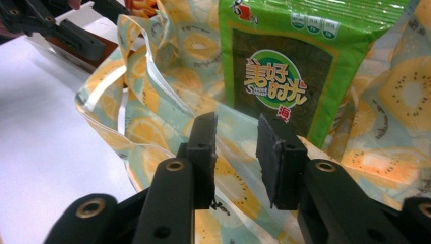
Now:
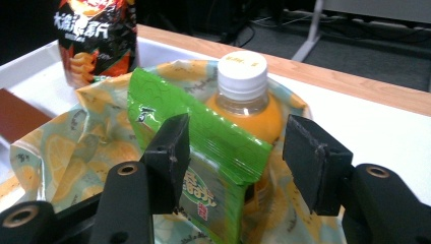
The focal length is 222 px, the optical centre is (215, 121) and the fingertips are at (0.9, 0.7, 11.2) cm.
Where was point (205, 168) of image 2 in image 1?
[312, 41]
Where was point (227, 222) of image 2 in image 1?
[319, 115]
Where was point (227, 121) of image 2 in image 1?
out of view
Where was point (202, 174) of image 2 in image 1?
[302, 55]
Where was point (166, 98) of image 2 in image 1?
out of view
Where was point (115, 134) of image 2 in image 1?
[180, 60]
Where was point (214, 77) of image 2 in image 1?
out of view
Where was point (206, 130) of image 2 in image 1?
out of view
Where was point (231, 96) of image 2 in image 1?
out of view
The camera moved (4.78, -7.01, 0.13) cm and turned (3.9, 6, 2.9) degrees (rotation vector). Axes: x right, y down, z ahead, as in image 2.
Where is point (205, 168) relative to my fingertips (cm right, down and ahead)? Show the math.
Match in image 1: (312, 41)
Lens distortion: small
With the camera's turn undone = (312, 41) rotated by (-3.9, -6, -2.9) degrees = (280, 56)
Disparity in y = 56 − 168 = -112 px
Pixels from centre = 56 − 121 = -65 px
Depth = (focal length × move down − pixels from centre × move ahead) / disparity = (222 × (-7.01) − (-65) × 0.13) / (-112) = (-1556.22 − (-8.45)) / (-112) = -1547.77 / (-112) = 13.8 cm
Right of the camera = (x − centre x) × depth / focal length = (205 − 215) × 13.8 / 222 = -0.6 cm
Down from the camera = (y − centre y) × depth / focal length = (168 − 121) × 13.8 / 222 = 2.9 cm
From the fingertips = (right, down, depth) − fingertips = (-0.6, 2.9, 13.8) − (0.9, 0.7, 11.2) = (-1.5, 2.2, 2.6) cm
Between the fingers? no
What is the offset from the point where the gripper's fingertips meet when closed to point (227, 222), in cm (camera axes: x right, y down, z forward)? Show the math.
Match in image 1: (319, 115)
Lens distortion: small
With the camera's turn undone = (319, 115) rotated by (-3.9, -6, -2.9) degrees = (292, 126)
Disparity in y = 126 − 222 = -96 px
Pixels from centre = 126 − 121 = 5 px
Depth = (focal length × move down − pixels from centre × move ahead) / disparity = (222 × (-7.01) − 5 × 0.13) / (-96) = (-1556.22 − 0.65) / (-96) = -1556.87 / (-96) = 16.2 cm
Right of the camera = (x − centre x) × depth / focal length = (227 − 215) × 16.2 / 222 = 0.9 cm
Down from the camera = (y − centre y) × depth / focal length = (222 − 121) × 16.2 / 222 = 7.4 cm
From the fingertips = (right, down, depth) − fingertips = (0.9, 7.4, 16.2) − (0.9, 0.7, 11.2) = (0.0, 6.7, 5.0) cm
Between the fingers? no
